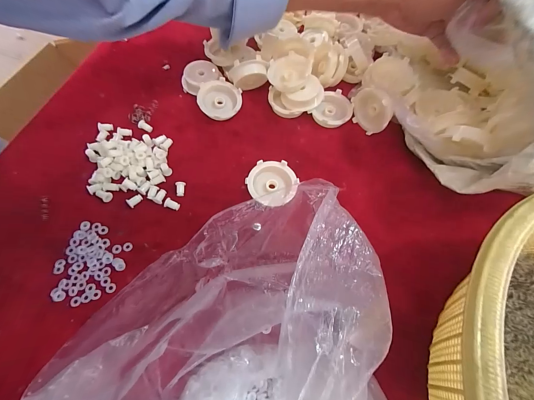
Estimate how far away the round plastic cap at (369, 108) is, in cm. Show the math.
Endpoints: (369, 87), (369, 135)
Physical size ≈ 6.4 cm
Size in pixels = 135 − 87 = 48 px
Focal length ≈ 250 px
Depth = focal length × physical size ÷ size in pixels = 250 × 6.4 ÷ 48 = 33.3 cm
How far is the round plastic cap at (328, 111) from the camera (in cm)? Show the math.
Endpoints: (316, 122), (346, 97)
Physical size ≈ 5.6 cm
Size in pixels = √((346 − 316)² + (122 − 97)²) = 39 px
Depth = focal length × physical size ÷ size in pixels = 250 × 5.6 ÷ 39 = 35.9 cm
